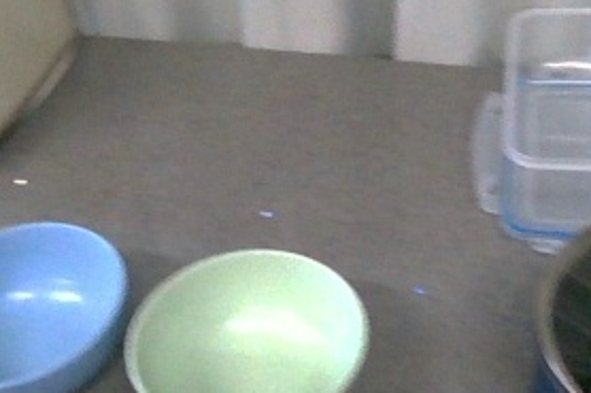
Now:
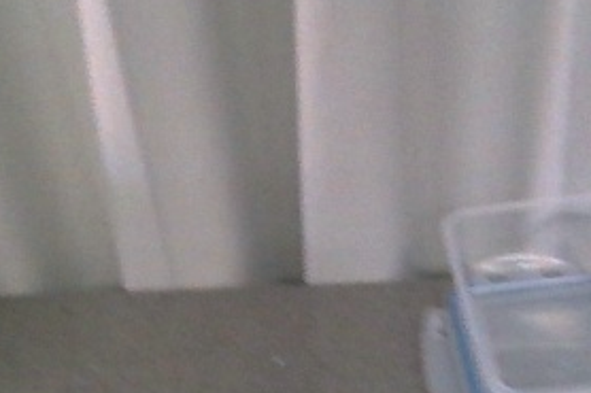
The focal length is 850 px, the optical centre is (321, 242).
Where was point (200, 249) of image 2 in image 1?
[309, 19]
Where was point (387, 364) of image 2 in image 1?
[445, 132]
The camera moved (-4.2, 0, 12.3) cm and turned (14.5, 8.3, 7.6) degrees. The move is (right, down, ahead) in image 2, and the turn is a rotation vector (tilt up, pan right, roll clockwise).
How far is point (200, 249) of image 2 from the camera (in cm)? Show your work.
Same point in image 1: (309, 19)
Lens distortion: small
Corrected for the turn = (309, 19) rotated by (-14.5, -8.3, -7.6) degrees = (172, 249)
Disparity in x = 172 - 200 = -28 px
Pixels from centre = 172 - 321 = -149 px
Depth = (focal length * move right - pixels from centre * move ahead) / disparity = (850 * (-4.2) - (-149) * 12.3) / (-28) = (-3570 - (-1832.7)) / (-28) = -1737.3 / (-28) = 62.0 cm
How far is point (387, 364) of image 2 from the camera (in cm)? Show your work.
Same point in image 1: (445, 132)
Lens distortion: small
Corrected for the turn = (445, 132) rotated by (-14.5, -8.3, -7.6) degrees = (319, 341)
Disparity in x = 319 - 387 = -68 px
Pixels from centre = 319 - 321 = -2 px
Depth = (focal length * move right - pixels from centre * move ahead) / disparity = (850 * (-4.2) - (-2) * 12.3) / (-68) = (-3570 - (-24.6)) / (-68) = -3545.4 / (-68) = 52.1 cm
